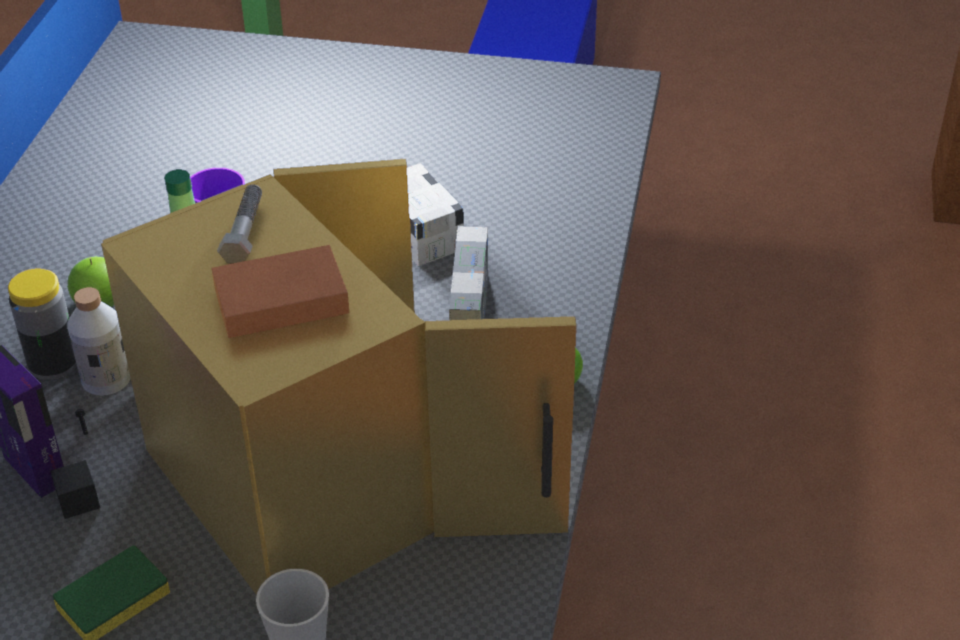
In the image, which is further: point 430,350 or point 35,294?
point 35,294

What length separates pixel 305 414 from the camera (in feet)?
4.992

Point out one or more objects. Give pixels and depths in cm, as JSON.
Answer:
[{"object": "bottle", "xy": [97, 344], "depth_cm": 188.6}]

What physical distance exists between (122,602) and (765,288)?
1.783m

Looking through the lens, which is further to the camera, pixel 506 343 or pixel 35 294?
pixel 35 294

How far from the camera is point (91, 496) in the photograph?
70.09 inches

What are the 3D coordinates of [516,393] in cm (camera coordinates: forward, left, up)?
(160.9, -3.8, -7.7)

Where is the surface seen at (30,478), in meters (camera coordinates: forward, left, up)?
(1.805, 0.530, -0.187)

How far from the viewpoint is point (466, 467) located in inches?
66.16

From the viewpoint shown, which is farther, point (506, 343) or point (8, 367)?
point (8, 367)

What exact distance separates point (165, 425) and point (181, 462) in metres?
0.046

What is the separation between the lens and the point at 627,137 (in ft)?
7.742

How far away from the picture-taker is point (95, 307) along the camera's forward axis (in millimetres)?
1872

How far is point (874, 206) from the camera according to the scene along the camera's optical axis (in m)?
3.316

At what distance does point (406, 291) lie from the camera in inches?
74.19

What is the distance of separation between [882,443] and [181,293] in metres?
1.602

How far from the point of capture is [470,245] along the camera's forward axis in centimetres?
203.0

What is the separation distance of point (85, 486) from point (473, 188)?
30.39 inches
